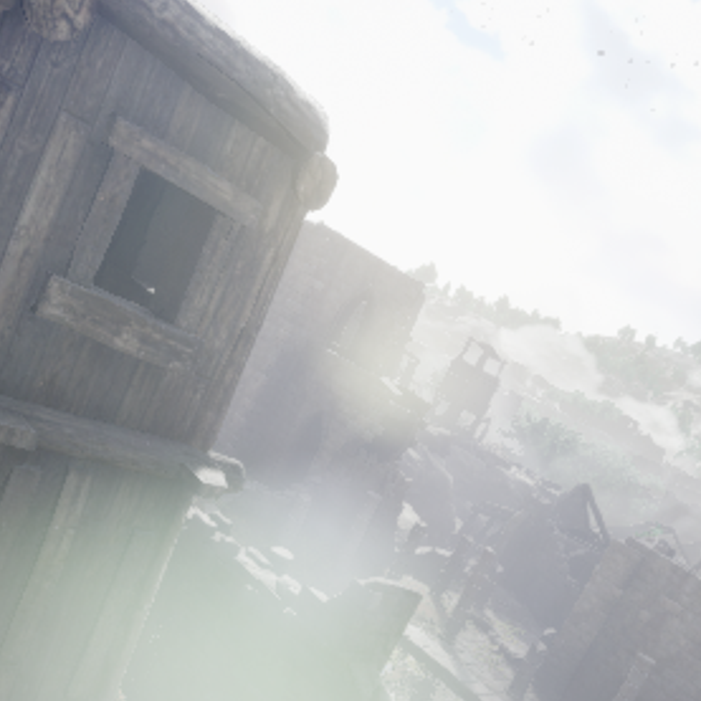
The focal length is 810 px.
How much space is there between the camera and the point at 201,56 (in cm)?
576

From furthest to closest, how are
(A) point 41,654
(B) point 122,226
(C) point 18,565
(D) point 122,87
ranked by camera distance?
(B) point 122,226
(A) point 41,654
(C) point 18,565
(D) point 122,87

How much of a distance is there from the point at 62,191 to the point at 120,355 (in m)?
1.25

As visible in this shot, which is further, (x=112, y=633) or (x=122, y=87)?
(x=112, y=633)

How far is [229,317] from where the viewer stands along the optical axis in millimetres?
6580

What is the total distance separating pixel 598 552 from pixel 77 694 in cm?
4525

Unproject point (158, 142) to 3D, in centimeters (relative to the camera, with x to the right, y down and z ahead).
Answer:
(-128, -135, 567)

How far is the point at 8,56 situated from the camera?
5.04m

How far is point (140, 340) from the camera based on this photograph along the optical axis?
603 cm

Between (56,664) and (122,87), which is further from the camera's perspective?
(56,664)

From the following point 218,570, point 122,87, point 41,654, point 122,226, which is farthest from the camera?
point 218,570

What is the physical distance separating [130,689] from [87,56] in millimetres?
13928

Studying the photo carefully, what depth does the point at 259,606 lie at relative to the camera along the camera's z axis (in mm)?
13624

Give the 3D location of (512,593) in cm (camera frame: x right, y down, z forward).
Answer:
(835, 1264, 4037)

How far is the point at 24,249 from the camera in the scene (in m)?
5.38

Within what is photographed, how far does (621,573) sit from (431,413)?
155 feet

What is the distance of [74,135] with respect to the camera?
540cm

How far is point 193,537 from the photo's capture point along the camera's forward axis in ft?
50.0

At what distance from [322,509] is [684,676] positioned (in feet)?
48.1

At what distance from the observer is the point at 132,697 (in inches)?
617

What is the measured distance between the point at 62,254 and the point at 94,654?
11.2 feet

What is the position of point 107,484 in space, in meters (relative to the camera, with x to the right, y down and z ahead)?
(-1.90, 1.07, 6.28)

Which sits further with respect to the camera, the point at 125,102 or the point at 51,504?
the point at 51,504
